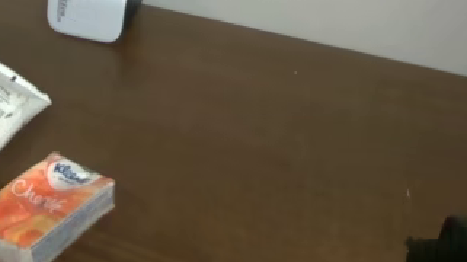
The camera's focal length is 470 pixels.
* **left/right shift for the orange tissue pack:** left: 8.8 centimetres
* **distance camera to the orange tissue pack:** 28.5 centimetres
